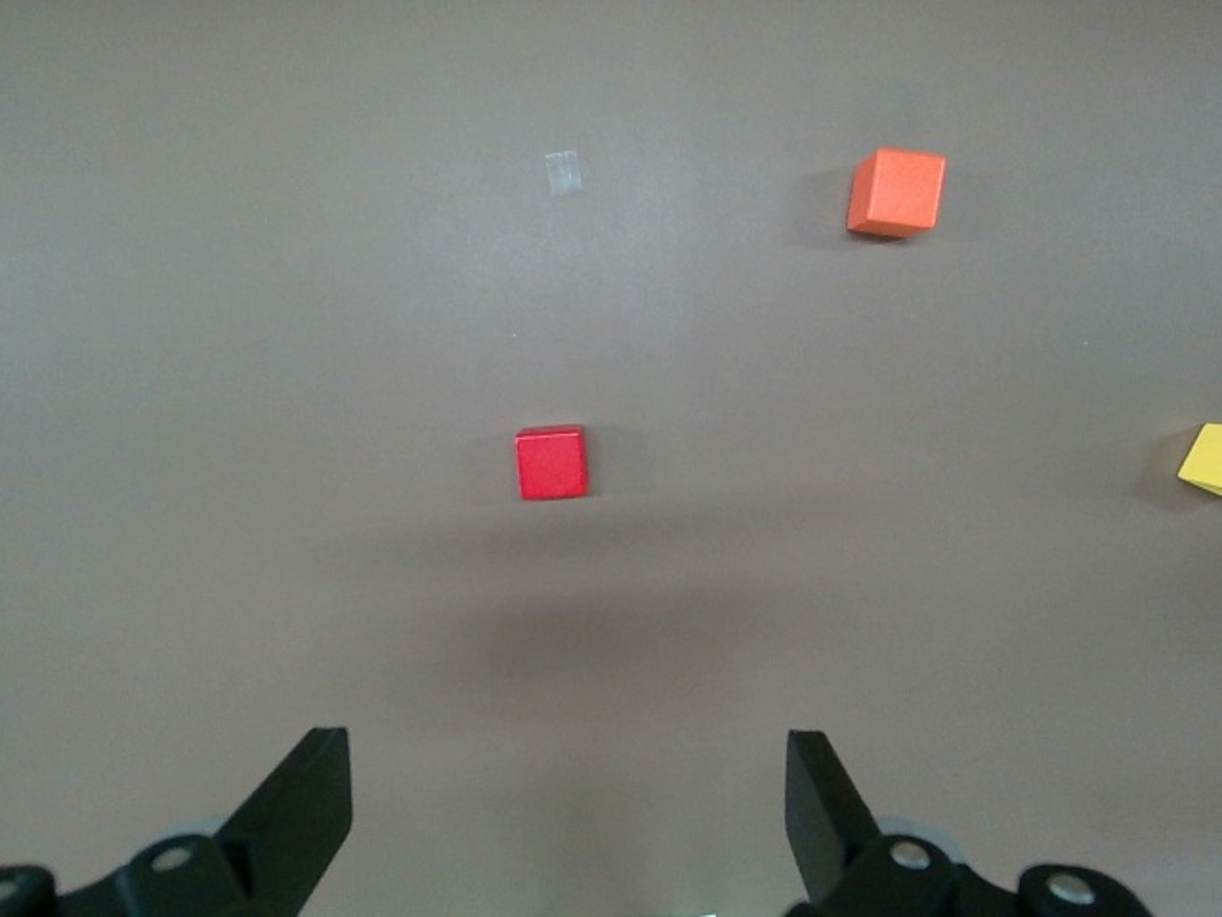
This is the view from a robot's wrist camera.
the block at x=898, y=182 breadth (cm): 6.0
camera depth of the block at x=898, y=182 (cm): 51.9
